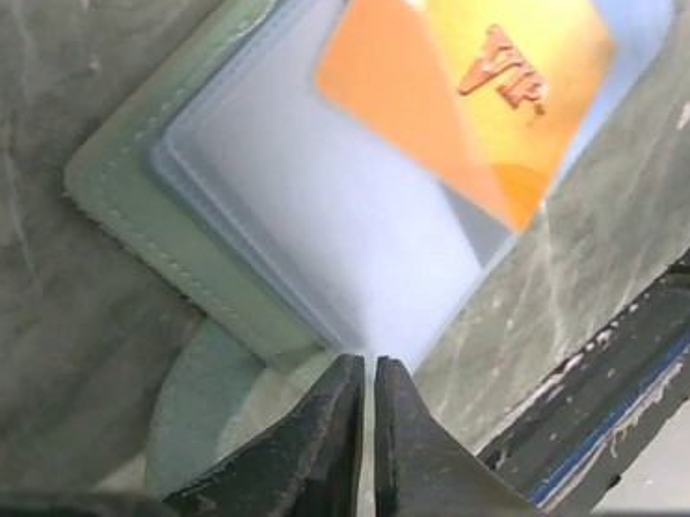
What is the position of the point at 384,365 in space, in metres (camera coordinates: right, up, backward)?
(0.008, -0.020, -0.138)

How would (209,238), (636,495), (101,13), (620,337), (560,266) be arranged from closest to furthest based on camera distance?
(101,13) < (209,238) < (560,266) < (620,337) < (636,495)

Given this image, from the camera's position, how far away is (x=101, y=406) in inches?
5.13

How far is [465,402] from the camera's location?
0.729 feet

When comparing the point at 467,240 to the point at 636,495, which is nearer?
the point at 467,240

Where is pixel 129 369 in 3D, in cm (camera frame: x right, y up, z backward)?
(-3.8, -2.0, -13.2)

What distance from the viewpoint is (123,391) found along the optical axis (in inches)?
5.22

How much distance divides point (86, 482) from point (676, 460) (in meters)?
0.41

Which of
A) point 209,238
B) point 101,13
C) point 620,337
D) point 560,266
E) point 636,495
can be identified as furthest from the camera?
point 636,495

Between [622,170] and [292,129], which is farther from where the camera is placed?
[622,170]

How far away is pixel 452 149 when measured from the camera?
0.15m

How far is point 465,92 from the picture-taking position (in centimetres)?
15.0

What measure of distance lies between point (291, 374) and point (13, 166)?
70 millimetres

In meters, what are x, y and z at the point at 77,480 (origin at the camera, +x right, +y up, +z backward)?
(-0.048, -0.040, -0.133)

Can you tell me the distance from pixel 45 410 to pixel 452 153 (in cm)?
9.2

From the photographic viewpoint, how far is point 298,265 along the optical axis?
14.3cm

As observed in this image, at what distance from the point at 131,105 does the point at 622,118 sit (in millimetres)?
166

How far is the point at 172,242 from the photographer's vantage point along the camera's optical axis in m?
0.12

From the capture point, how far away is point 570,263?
236mm

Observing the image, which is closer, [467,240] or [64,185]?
[64,185]

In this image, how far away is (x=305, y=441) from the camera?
0.314ft

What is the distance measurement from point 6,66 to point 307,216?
0.06m

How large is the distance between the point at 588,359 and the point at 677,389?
0.12 meters
